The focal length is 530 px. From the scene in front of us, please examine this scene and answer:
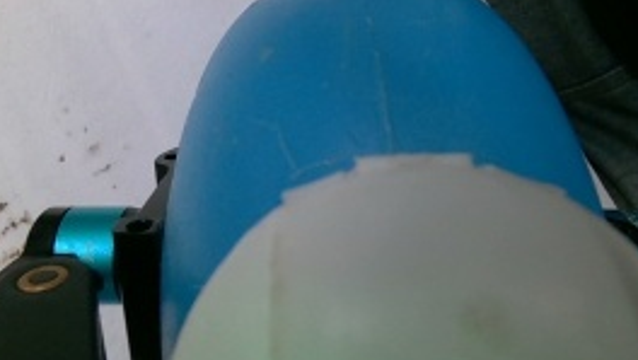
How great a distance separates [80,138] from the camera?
0.232 meters

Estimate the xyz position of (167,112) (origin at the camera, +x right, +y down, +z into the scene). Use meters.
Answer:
(-0.068, -0.030, 0.233)

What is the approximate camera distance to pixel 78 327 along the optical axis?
74mm

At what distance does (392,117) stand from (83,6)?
0.676ft

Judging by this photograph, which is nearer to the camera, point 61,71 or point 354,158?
point 354,158

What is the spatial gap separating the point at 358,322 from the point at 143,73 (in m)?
0.201

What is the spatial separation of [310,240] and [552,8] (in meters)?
0.308

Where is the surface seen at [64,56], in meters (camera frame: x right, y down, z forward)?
(-0.116, -0.056, 0.235)

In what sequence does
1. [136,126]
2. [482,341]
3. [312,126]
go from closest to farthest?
[482,341]
[312,126]
[136,126]

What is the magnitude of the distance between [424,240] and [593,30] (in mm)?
300

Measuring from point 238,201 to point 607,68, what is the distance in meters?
0.307

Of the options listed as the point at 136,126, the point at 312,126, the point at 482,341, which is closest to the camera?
the point at 482,341

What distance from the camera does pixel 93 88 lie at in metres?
0.234

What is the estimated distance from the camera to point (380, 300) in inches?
2.56

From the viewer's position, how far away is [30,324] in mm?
73

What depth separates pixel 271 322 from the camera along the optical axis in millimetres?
65

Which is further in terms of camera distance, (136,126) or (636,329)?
(136,126)

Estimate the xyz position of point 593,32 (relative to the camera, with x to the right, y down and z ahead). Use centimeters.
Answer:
(16.3, -8.8, 31.3)

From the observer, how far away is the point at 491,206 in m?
0.074

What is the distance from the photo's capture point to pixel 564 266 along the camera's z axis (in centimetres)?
7.0

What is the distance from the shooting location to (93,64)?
23.4cm

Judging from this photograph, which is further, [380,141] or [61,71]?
[61,71]
